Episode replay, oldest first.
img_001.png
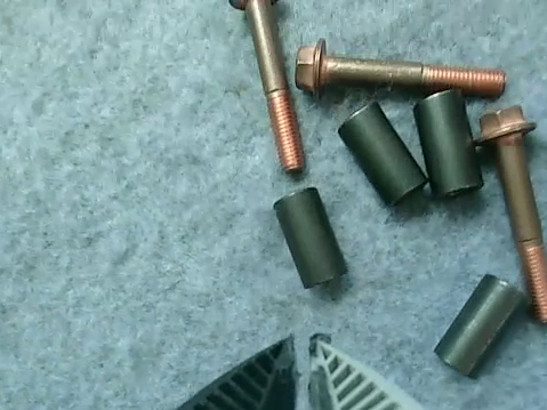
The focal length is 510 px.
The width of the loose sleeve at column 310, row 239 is 18 mm.
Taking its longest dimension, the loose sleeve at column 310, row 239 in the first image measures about 35 mm.
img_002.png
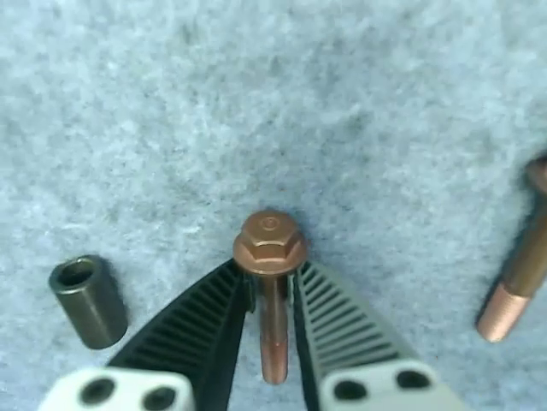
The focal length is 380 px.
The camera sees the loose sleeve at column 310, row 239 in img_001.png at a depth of 187 mm.
